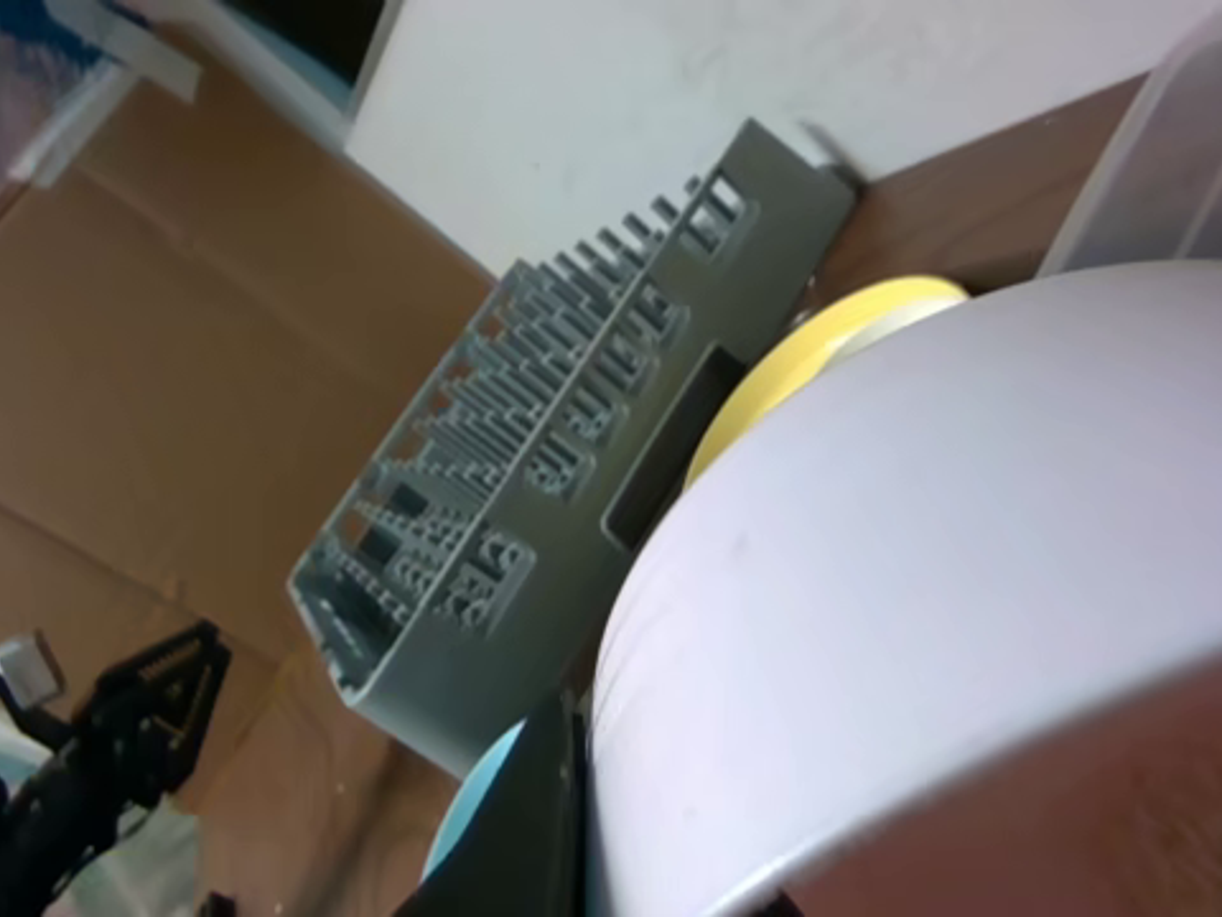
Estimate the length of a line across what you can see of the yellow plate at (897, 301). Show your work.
Real size ≈ 15.3 cm
Opposite edges: (706, 431), (935, 278)
Size in the image = √((935 − 706)² + (431 − 278)²) = 275 px
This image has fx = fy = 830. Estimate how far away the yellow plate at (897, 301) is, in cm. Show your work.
Depth = focal length × real size / size in the image = 830 × 15.3 / 275 = 46.2 cm
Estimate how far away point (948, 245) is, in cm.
45.6
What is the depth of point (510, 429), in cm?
87.1
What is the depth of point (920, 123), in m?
0.517
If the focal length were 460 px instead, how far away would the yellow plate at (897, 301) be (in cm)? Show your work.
Depth = focal length × real size / size in the image = 460 × 15.3 / 275 = 25.6 cm
